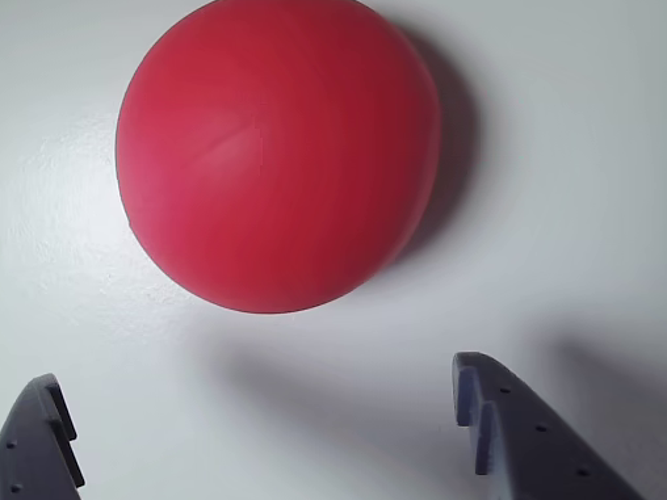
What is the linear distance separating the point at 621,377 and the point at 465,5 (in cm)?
9.1

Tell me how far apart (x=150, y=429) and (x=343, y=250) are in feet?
0.265

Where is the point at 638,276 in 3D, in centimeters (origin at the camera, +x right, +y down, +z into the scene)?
(6.7, 0.6, 14.9)

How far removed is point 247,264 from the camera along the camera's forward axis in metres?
0.112

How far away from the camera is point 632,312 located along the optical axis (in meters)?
0.150

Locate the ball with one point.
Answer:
(276, 148)

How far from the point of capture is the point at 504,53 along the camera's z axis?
15.0cm

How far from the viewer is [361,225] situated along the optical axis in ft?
0.370

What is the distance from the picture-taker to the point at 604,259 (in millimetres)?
150

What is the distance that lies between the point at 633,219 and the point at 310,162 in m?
0.082

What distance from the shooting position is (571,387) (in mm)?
152

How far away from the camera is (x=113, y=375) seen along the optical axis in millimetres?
164

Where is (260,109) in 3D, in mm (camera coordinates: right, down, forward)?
(-11, -20, 102)

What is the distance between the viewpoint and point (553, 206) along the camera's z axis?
15.1 centimetres

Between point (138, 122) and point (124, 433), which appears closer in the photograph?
point (138, 122)

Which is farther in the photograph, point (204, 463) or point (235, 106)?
point (204, 463)

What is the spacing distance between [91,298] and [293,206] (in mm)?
80
